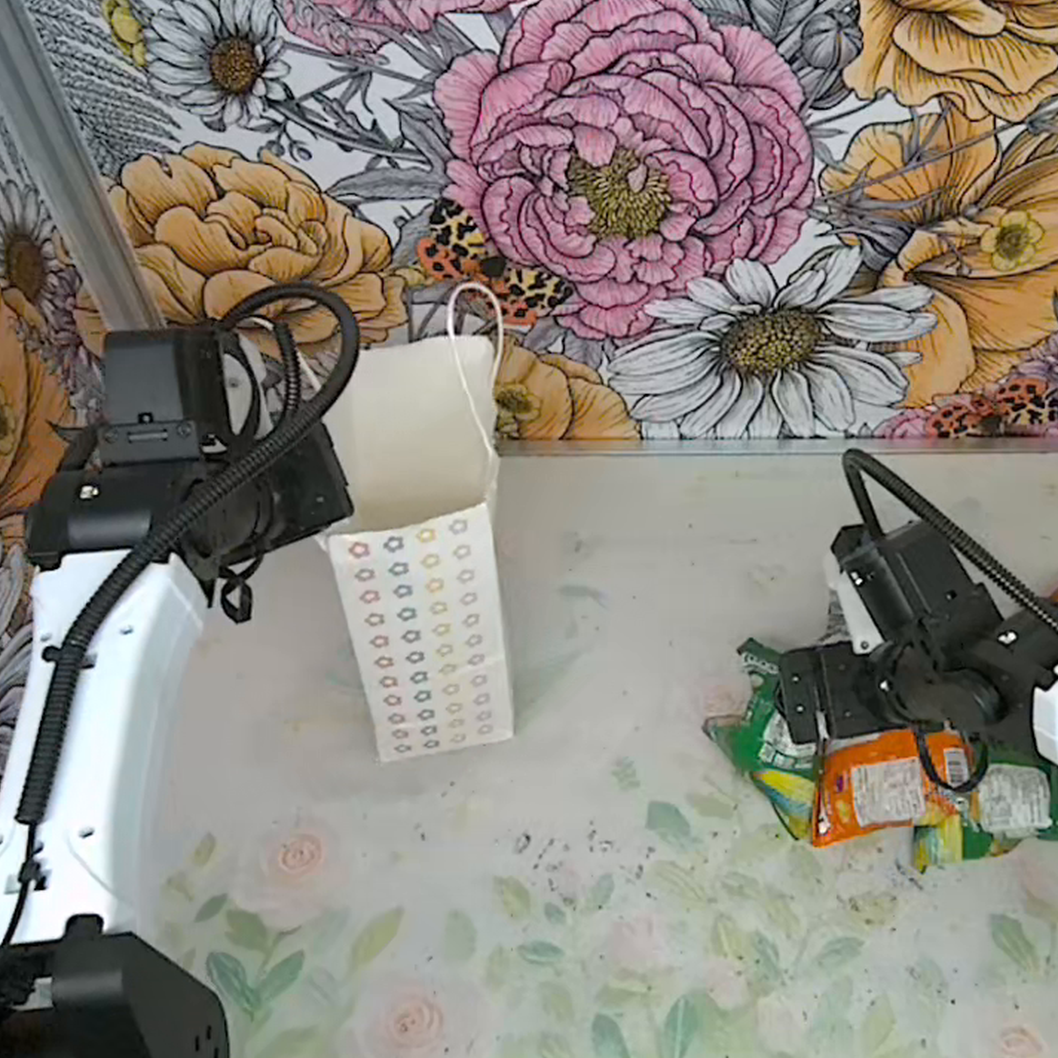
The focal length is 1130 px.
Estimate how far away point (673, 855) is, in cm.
93.6
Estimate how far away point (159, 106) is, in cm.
97.6
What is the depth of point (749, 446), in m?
1.28
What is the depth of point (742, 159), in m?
1.02
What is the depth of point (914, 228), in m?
1.07
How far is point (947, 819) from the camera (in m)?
0.90
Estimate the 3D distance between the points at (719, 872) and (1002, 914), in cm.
22.9
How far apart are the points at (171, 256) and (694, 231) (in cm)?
50.6
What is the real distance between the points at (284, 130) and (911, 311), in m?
0.61
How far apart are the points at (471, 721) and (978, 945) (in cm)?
44.5
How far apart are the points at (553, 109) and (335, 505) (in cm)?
45.9
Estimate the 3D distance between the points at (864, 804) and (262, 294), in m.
0.59
